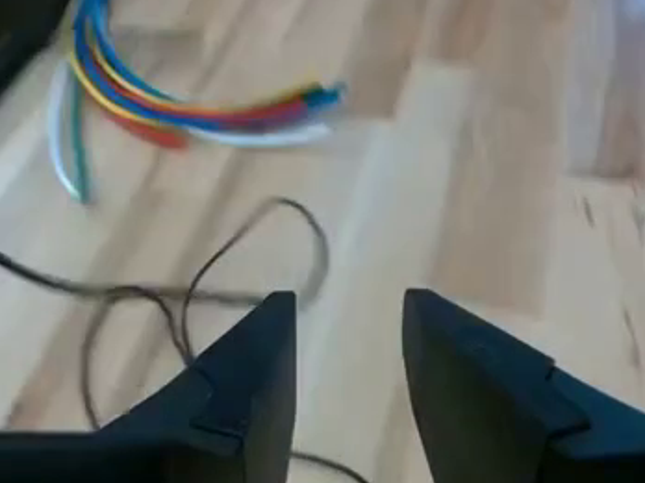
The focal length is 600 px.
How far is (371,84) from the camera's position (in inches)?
14.34

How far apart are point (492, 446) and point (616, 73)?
33.3 cm

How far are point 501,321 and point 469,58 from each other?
0.585 ft

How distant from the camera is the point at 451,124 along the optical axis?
1.104ft

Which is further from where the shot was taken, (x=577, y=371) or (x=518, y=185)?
(x=518, y=185)

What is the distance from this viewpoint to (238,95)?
1.226 feet

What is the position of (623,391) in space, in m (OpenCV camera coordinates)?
(0.117, 0.058, 0.243)

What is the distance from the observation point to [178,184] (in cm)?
33.5

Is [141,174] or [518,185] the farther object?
[141,174]

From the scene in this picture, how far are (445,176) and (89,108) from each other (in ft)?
0.770

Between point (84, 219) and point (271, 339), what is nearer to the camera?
point (271, 339)

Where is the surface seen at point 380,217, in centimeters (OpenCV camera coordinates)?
(2.9, -1.2, 30.6)

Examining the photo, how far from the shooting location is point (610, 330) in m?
0.258

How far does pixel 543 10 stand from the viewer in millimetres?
385

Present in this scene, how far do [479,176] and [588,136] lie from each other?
0.206 ft

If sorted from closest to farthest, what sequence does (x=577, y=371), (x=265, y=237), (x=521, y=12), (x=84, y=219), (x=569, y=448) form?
(x=569, y=448) < (x=577, y=371) < (x=265, y=237) < (x=84, y=219) < (x=521, y=12)

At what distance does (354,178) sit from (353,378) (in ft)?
0.368

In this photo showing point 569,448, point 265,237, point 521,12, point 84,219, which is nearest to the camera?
point 569,448

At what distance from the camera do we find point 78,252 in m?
0.316

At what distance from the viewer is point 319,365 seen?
26.3 centimetres

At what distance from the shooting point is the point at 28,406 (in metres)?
0.265

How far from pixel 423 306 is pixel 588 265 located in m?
0.207

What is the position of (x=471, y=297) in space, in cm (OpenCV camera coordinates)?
(6.6, 2.5, 27.4)
